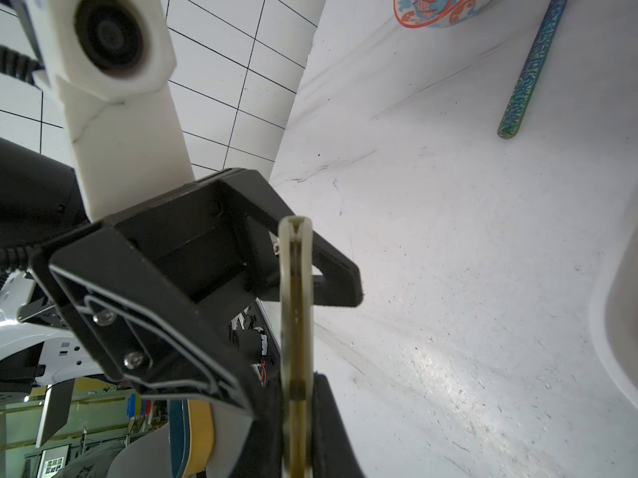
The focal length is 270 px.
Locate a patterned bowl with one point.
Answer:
(437, 13)

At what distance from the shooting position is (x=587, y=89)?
21.5 cm

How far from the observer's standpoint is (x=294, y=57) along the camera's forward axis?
60.7cm

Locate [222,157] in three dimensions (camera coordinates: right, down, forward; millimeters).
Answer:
(-237, -183, 632)

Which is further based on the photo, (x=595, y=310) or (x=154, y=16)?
(x=595, y=310)

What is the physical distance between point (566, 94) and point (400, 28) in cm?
23.3

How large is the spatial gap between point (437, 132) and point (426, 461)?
1.014 ft

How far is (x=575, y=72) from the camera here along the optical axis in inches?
8.73

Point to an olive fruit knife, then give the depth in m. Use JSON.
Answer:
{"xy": [297, 314], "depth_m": 0.079}

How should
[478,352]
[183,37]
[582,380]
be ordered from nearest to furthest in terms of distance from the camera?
[582,380] → [478,352] → [183,37]

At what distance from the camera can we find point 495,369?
232 mm

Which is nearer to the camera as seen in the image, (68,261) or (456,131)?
(68,261)

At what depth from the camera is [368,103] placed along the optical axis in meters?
0.403

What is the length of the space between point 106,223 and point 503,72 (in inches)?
12.98

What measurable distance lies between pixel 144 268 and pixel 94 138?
0.056 m

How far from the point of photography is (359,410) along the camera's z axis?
0.335 meters

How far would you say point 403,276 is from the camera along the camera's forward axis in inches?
12.31

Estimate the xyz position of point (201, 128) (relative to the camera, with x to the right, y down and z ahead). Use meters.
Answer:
(-0.267, -0.233, 0.585)

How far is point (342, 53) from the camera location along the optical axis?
474 millimetres
